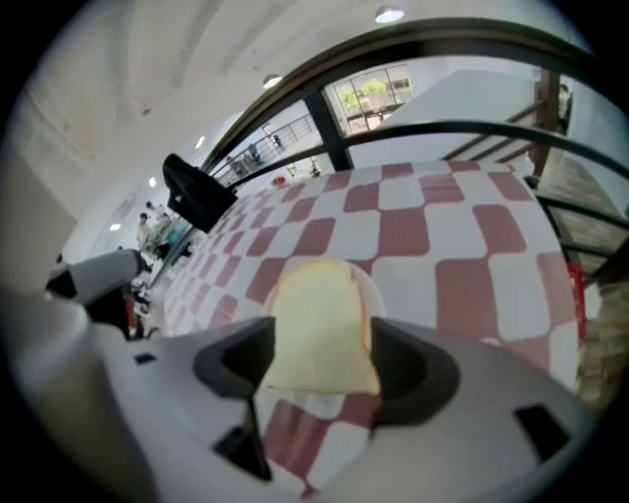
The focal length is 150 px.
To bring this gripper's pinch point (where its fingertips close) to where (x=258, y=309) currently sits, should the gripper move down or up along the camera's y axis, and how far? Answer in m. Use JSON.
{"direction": "down", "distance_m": 0.041}

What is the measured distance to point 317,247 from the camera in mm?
227

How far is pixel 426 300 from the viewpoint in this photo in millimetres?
120

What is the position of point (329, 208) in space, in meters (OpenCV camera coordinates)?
(0.025, -0.074, 0.274)

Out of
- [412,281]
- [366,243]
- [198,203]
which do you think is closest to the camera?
[412,281]

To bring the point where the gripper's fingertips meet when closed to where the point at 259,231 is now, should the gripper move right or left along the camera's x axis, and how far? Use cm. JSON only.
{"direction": "left", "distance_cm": 13.3}

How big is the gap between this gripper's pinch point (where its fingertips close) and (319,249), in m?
0.127

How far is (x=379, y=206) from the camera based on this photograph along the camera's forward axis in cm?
21.9

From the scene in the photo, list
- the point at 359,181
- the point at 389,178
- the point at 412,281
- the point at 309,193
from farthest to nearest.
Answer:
1. the point at 309,193
2. the point at 359,181
3. the point at 389,178
4. the point at 412,281

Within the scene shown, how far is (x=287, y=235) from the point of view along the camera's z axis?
28.4cm

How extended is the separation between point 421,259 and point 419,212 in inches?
3.02

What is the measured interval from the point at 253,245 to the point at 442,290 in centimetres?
34.4

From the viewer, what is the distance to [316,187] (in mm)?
355

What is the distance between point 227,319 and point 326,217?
9.97 inches

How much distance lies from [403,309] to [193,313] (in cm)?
42.0

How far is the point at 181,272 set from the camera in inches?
19.07

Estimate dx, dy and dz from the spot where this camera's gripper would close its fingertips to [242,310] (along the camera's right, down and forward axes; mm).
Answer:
(-115, 51, 109)

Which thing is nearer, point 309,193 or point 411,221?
point 411,221

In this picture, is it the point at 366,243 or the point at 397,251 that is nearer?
the point at 397,251

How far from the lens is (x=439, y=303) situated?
11.1 centimetres

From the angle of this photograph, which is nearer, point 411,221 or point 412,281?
point 412,281

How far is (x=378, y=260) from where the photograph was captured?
0.168m

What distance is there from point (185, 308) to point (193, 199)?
1.615 ft

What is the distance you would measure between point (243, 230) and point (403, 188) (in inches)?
16.11

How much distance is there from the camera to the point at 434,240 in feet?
0.485

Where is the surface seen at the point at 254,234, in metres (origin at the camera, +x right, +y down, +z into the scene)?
(-0.158, -0.034, 0.354)

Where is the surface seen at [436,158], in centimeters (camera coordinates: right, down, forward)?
(120.4, -89.4, 110.1)
